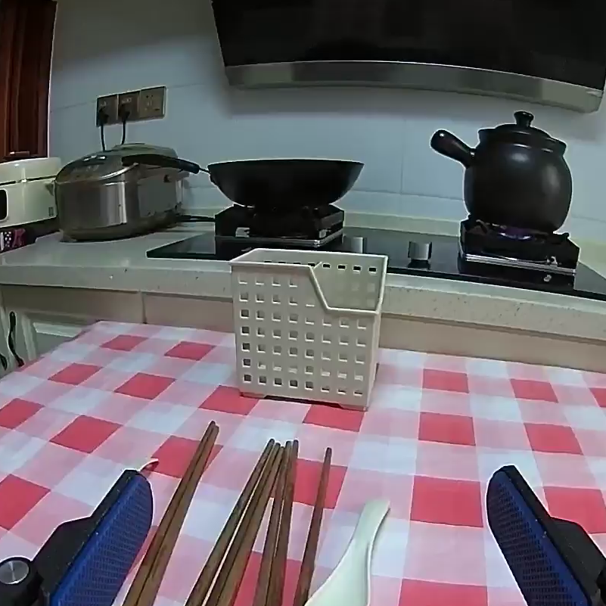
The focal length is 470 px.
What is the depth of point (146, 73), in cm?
111.8
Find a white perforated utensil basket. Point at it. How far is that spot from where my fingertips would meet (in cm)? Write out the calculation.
Where the fingertips would meet: at (324, 482), depth: about 12.9 cm
White perforated utensil basket: at (306, 309), depth: about 44.5 cm
Ahead = object depth - fingertip depth = 44.5 - 12.9 = 31.6 cm
Right of the fingertips: about -1.4 cm
Down from the fingertips: about -7.9 cm
Total distance = sqrt(ahead^2 + right^2 + down^2) = sqrt(31.6^2 + (-1.4)^2 + (-7.9)^2) = 32.6 cm
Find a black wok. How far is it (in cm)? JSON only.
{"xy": [302, 182], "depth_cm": 78.4}
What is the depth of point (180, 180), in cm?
109.0
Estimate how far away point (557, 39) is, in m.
0.732
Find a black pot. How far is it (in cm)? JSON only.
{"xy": [516, 175], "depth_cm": 70.4}
